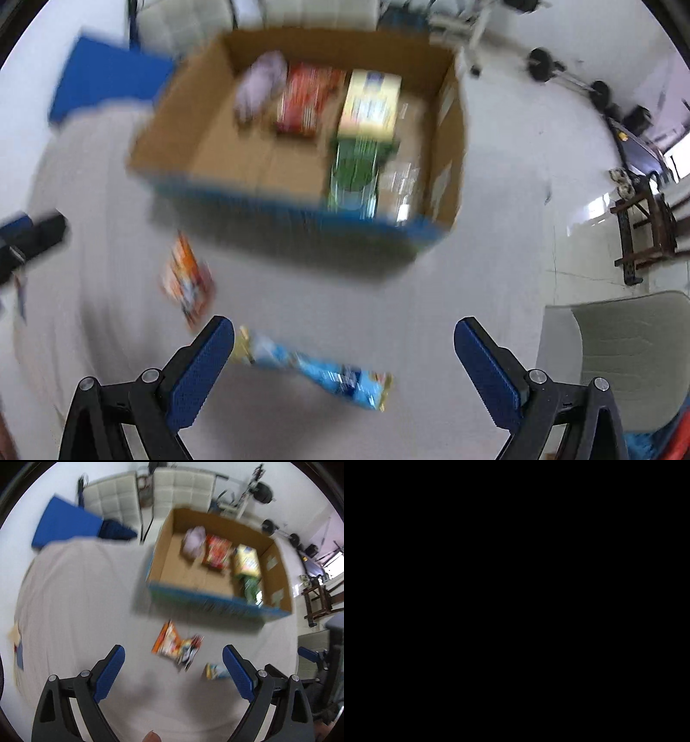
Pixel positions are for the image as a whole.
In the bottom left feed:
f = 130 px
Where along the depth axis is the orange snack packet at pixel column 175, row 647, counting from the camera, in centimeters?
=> 27
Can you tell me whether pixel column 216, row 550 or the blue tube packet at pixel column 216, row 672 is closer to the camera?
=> blue tube packet at pixel column 216, row 672
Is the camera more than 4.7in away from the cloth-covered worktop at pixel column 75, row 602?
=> Yes
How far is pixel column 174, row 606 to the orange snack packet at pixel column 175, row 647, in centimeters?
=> 9
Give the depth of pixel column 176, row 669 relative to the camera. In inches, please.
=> 10
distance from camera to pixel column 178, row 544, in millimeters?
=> 349
